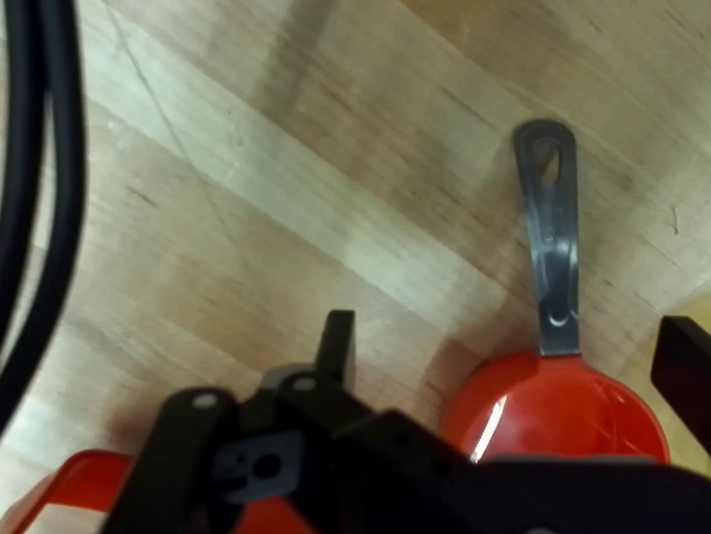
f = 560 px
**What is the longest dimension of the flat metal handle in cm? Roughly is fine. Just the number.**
8

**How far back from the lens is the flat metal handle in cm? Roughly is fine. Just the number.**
18

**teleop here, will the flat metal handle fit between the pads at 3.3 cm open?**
Yep

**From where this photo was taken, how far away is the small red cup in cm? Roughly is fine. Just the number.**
21

